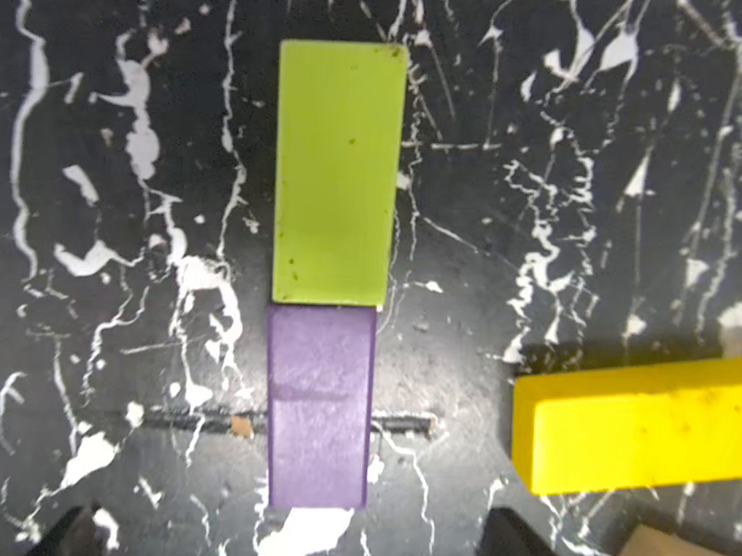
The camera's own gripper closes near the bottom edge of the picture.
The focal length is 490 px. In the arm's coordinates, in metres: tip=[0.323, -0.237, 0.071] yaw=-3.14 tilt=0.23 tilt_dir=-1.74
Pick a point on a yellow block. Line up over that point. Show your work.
Yellow block: pixel (683, 423)
Where the gripper would land: (292, 415)
Error right in the image ~ 0.110 m
Error up in the image ~ -0.004 m
Image right, in the arm's axes = (cos(yaw), sin(yaw)) = (cos(-3.14), sin(-3.14)) = (-1.000, -0.002)
Image up, in the arm's axes = (-sin(yaw), cos(yaw)) = (0.002, -1.000)
Move = error right * image right + error up * image up = 0.110 * (-1.000, -0.002) + (-0.004) * (0.002, -1.000) = (-0.110, 0.004) m
Target = tip + move = (0.323, -0.237) + (-0.110, 0.004) = (0.213, -0.233) m
Distance to move = sqrt((-0.110)**2 + 0.004**2) = 0.110 m
Already lined up (within 0.02 m)? 0.110 >= 0.02, so no
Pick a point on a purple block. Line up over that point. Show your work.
Purple block: pixel (322, 404)
Where the gripper would land: (292, 415)
Error right in the image ~ 0.008 m
Error up in the image ~ 0.003 m
Image right, in the arm's axes = (cos(yaw), sin(yaw)) = (cos(-3.14), sin(-3.14)) = (-1.000, -0.002)
Image up, in the arm's axes = (-sin(yaw), cos(yaw)) = (0.002, -1.000)
Move = error right * image right + error up * image up = 0.008 * (-1.000, -0.002) + 0.003 * (0.002, -1.000) = (-0.008, -0.003) m
Target = tip + move = (0.323, -0.237) + (-0.008, -0.003) = (0.315, -0.240) m
Distance to move = sqrt((-0.008)**2 + (-0.003)**2) = 0.009 m
Already lined up (within 0.02 m)? 0.009 < 0.02, so yes
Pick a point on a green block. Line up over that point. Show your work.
Green block: pixel (336, 171)
Where the gripper would land: (292, 415)
Error right in the image ~ 0.011 m
Error up in the image ~ 0.062 m
Image right, in the arm's axes = (cos(yaw), sin(yaw)) = (cos(-3.14), sin(-3.14)) = (-1.000, -0.002)
Image up, in the arm's axes = (-sin(yaw), cos(yaw)) = (0.002, -1.000)
Move = error right * image right + error up * image up = 0.011 * (-1.000, -0.002) + 0.062 * (0.002, -1.000) = (-0.011, -0.062) m
Target = tip + move = (0.323, -0.237) + (-0.011, -0.062) = (0.312, -0.299) m
Distance to move = sqrt((-0.011)**2 + (-0.062)**2) = 0.063 m
Already lined up (within 0.02 m)? 0.063 >= 0.02, so no
